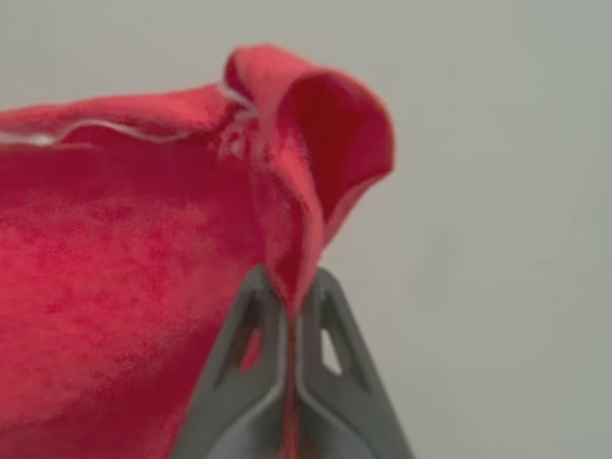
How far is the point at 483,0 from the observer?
29.7 centimetres

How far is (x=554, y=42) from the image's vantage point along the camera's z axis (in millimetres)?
297

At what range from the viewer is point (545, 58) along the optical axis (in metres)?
0.299

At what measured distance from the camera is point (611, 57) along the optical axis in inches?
11.57

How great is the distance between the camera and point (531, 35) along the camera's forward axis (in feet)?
0.975
